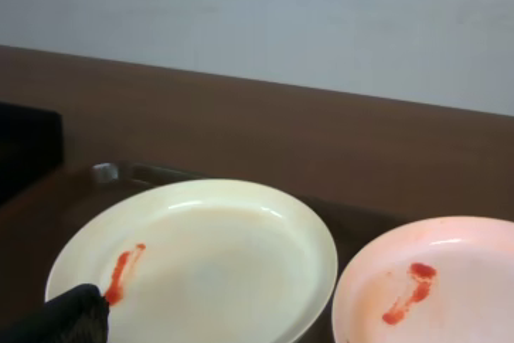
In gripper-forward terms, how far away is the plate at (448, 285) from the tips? Approximately 17.5 cm.
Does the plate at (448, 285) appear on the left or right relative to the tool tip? The answer is right.
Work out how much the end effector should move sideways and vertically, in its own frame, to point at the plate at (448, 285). Shift 8.5 cm to the right and 15.0 cm down.
